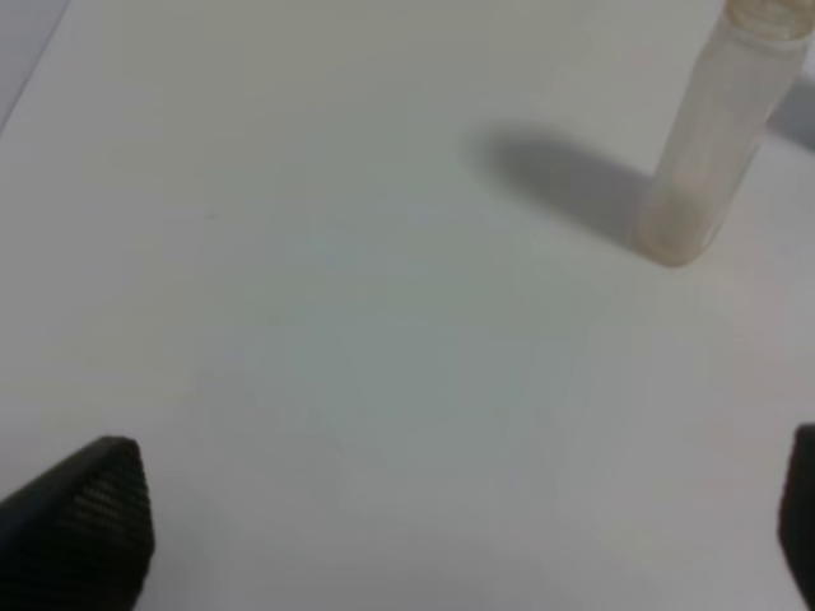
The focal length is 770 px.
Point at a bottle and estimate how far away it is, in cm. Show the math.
Pixel: (712, 139)
Edges: (680, 105), (760, 143)
Apparent size = sqrt((760 - 680)^2 + (143 - 105)^2) = 89 px
Physical size: about 3.9 cm
Depth = focal length * physical size / apparent size = 770 * 3.9 / 89 = 33.7 cm
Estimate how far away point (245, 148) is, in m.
0.451
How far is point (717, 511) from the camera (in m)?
0.312
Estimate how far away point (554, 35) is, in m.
0.535
